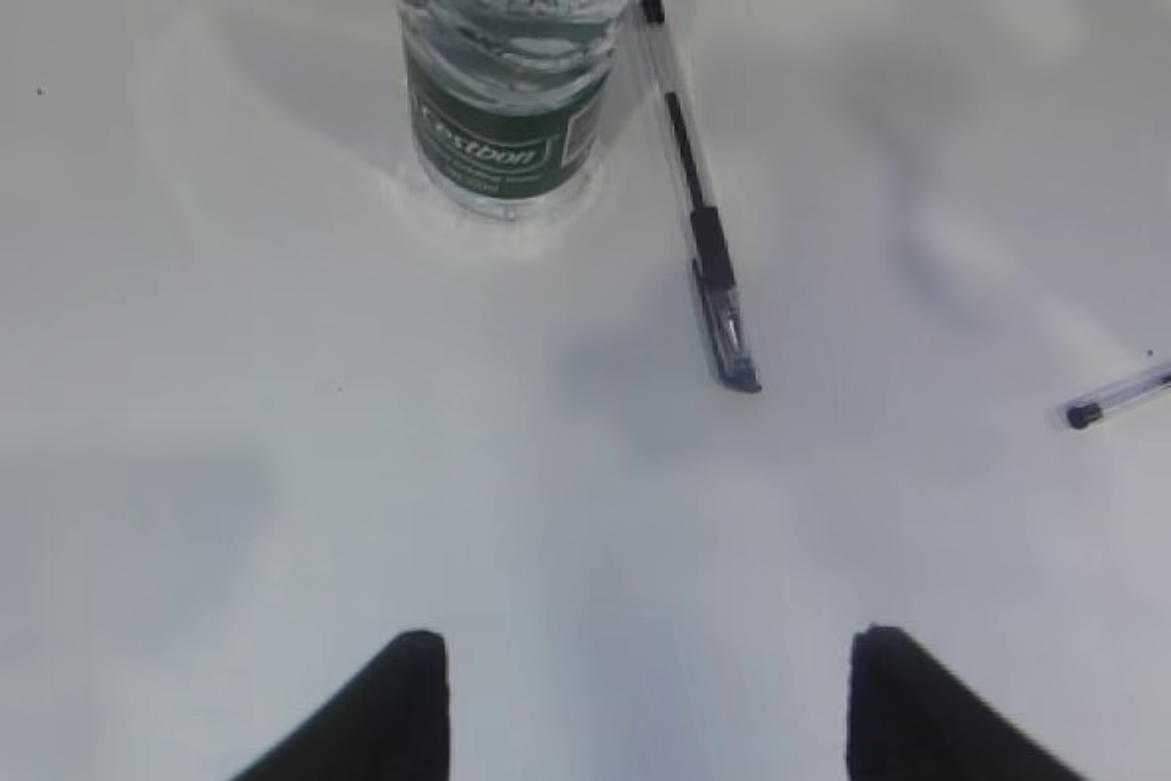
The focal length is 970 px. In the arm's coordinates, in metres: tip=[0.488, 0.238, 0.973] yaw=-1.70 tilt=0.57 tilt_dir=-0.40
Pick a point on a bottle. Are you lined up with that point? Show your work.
Bottle: pixel (505, 101)
Spot straight below the gripper: (537, 652)
Offset right in the image ≈ -0.018 m
Offset up in the image ≈ 0.145 m
Image right, in the arm's axes = (cos(yaw), sin(yaw)) = (cos(-1.70), sin(-1.70)) = (-0.129, -0.992)
Image up, in the arm's axes = (-sin(yaw), cos(yaw)) = (0.992, -0.129)
Move = offset right × image right + offset up × image up = -0.018 × (-0.129, -0.992) + 0.145 × (0.992, -0.129) = (0.146, -0.001) m
Target = tip + move = (0.488, 0.238) + (0.146, -0.001) = (0.634, 0.237) m
Length of the move = √(0.146² + (-0.001)²) = 0.146 m
Lined up (within 0.02 m)? 0.146 ≥ 0.02, so no
